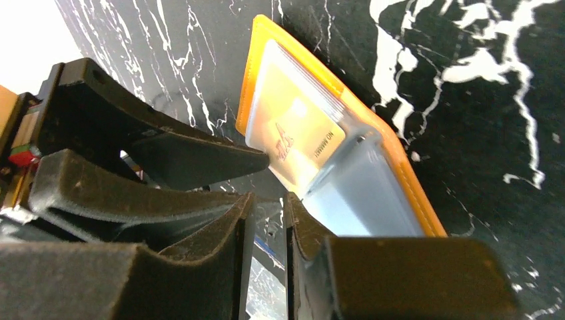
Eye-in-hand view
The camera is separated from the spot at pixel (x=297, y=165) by 17.7cm.
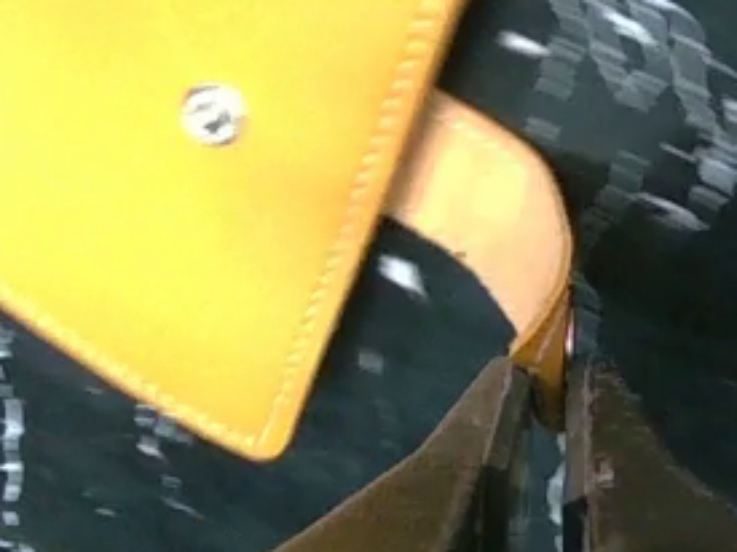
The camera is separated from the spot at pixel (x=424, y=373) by 18.6cm.
